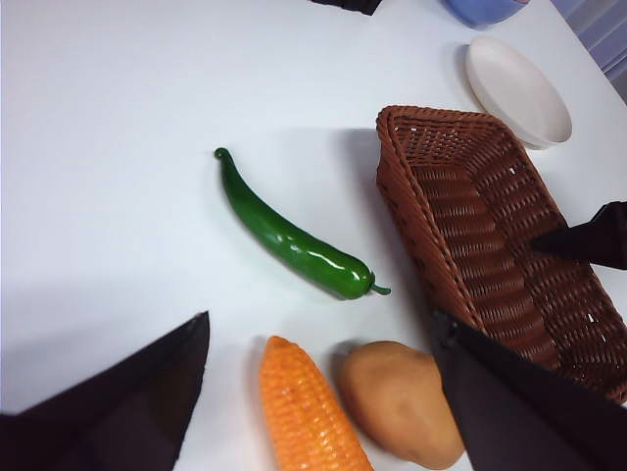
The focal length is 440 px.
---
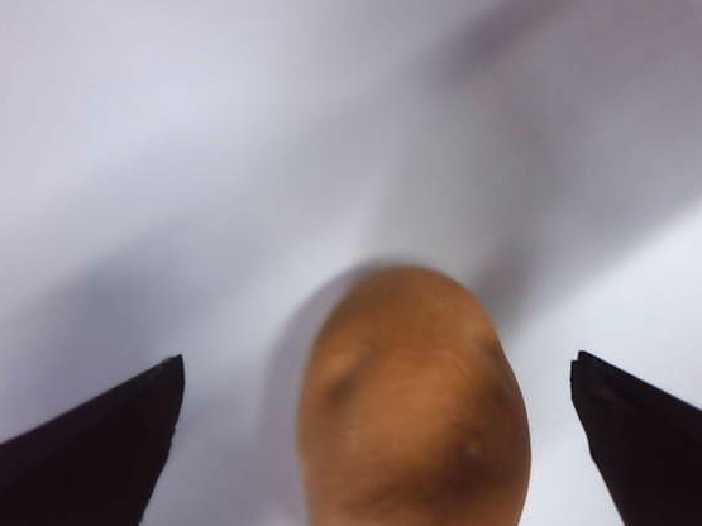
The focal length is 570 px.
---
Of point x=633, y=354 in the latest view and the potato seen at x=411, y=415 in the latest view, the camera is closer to the potato seen at x=411, y=415 in the latest view.
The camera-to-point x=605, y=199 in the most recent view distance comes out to 21.3 cm.
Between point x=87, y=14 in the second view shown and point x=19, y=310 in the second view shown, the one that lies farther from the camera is point x=87, y=14 in the second view shown.
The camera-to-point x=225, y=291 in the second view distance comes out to 20.0 cm.
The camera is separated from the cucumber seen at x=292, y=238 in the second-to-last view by 32.4 cm.
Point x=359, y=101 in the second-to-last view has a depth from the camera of 48.8 cm.
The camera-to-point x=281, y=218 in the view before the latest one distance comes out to 33.2 cm.
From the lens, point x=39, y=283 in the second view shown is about 19.8 cm away.
